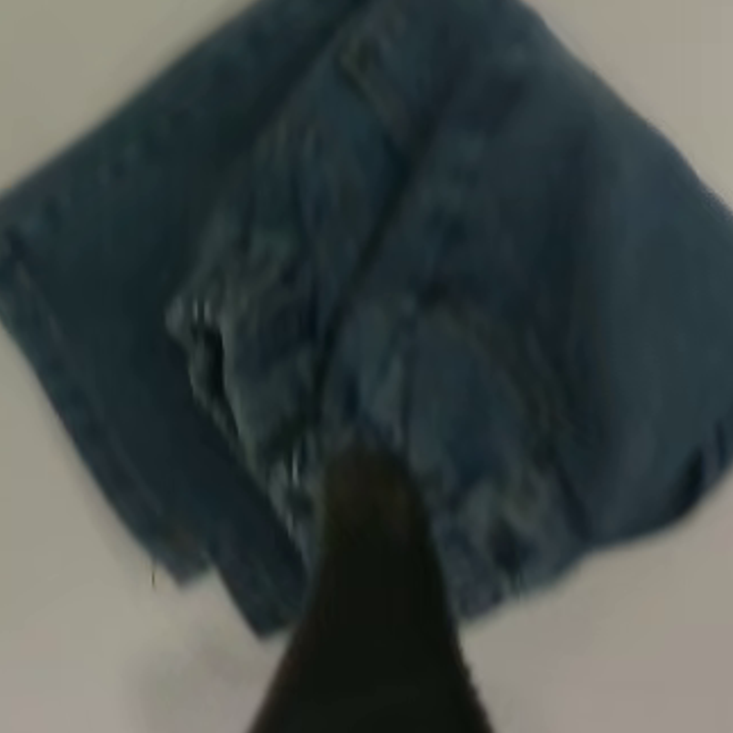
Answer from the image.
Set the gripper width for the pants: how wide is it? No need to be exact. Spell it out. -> Twenty-seven centimetres.
